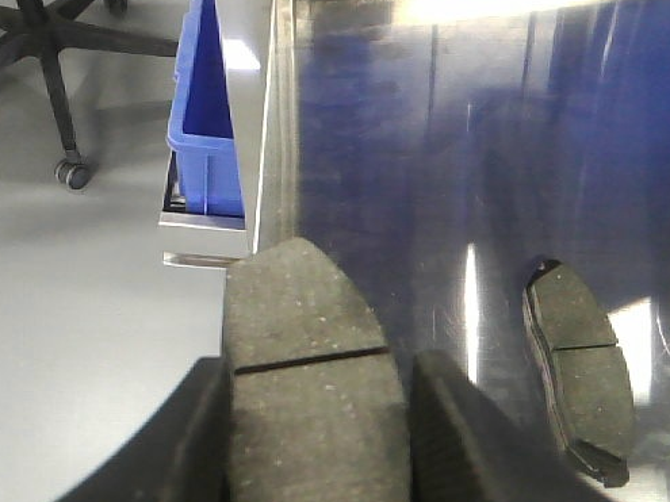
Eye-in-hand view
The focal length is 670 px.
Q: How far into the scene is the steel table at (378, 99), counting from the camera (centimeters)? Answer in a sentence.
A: The steel table at (378, 99) is at a depth of 44.2 centimeters.
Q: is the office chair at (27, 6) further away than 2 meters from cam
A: Nope.
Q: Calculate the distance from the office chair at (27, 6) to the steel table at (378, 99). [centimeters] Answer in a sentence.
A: The straight-line distance between the office chair at (27, 6) and the steel table at (378, 99) is 123.8 centimeters.
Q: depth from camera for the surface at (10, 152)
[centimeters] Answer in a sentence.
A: The surface at (10, 152) sits 144.0 centimeters from the camera.
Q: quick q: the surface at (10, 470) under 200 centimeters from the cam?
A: Yep.
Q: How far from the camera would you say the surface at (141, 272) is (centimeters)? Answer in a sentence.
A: Looking through the camera, the surface at (141, 272) is about 128.6 centimeters away.
